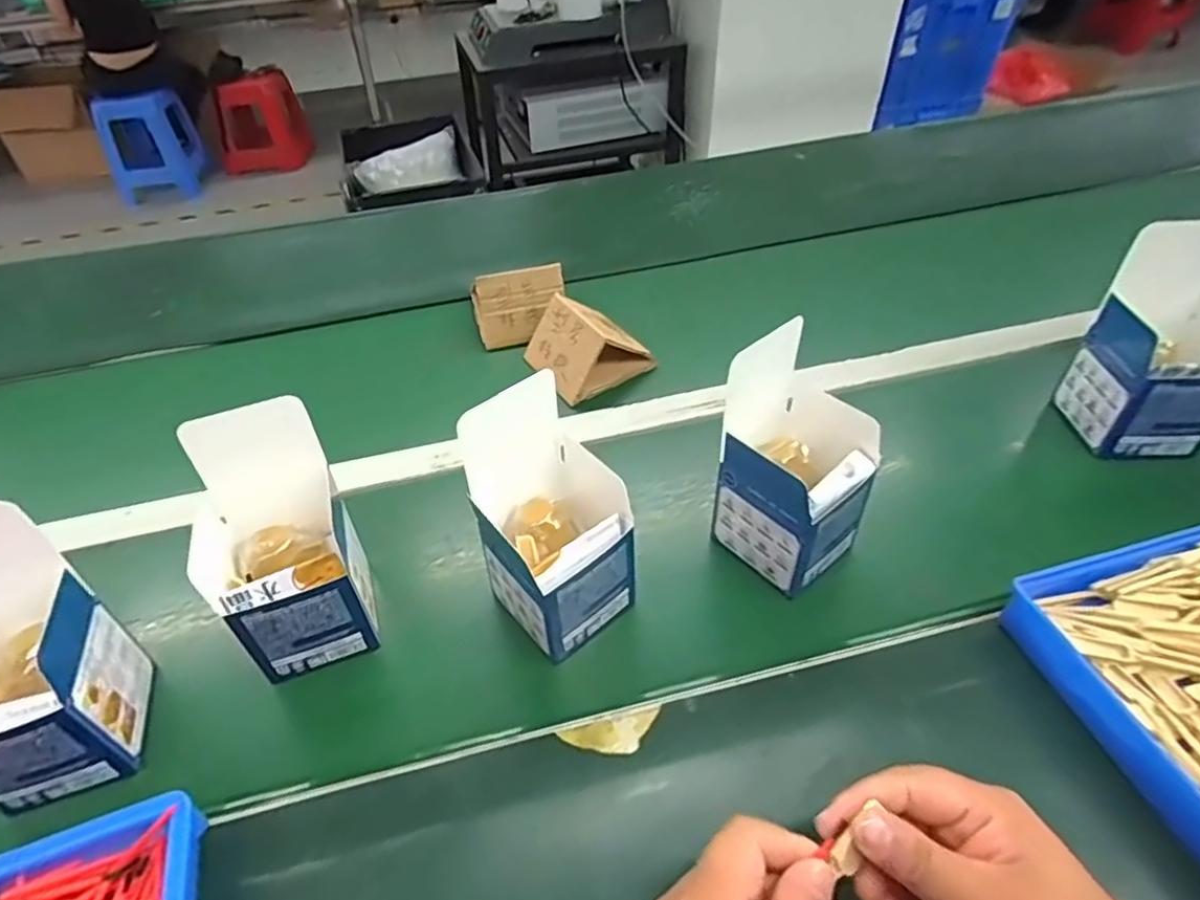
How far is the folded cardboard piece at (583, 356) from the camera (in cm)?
70.8
